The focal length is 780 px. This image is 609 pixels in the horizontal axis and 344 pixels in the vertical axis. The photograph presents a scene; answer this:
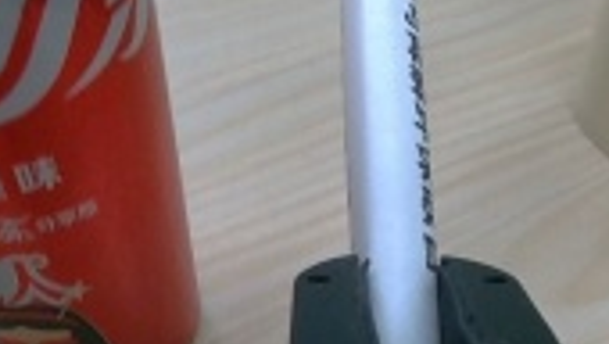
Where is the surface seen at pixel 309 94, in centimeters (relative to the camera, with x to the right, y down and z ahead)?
(0.2, -2.5, 27.0)

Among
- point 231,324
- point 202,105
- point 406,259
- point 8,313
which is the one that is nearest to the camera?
point 406,259

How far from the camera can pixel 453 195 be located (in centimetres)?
23.8

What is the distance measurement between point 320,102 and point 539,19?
99 mm

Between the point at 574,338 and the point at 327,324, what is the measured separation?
0.446 feet

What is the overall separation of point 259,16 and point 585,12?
12.6 cm

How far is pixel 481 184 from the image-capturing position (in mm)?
241

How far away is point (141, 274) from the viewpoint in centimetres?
15.9

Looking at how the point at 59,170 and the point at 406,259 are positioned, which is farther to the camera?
the point at 59,170

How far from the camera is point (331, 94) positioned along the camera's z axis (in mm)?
270

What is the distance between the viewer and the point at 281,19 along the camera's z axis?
30.1 cm

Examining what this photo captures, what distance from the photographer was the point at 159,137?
148 millimetres

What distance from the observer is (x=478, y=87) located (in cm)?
27.4

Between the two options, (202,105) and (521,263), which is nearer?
(521,263)

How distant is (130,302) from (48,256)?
0.026 m

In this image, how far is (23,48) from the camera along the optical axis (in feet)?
0.368

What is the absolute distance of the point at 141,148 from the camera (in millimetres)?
141

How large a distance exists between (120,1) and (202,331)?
0.105 m

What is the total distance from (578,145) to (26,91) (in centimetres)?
18.9

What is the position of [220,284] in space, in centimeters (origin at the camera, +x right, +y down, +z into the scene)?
(-2.3, 3.1, 21.3)

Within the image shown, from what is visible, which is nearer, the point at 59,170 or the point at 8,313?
the point at 59,170

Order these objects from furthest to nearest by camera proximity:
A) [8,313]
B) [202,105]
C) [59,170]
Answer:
[202,105], [8,313], [59,170]

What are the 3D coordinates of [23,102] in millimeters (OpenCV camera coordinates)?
(-41, -10, 117)
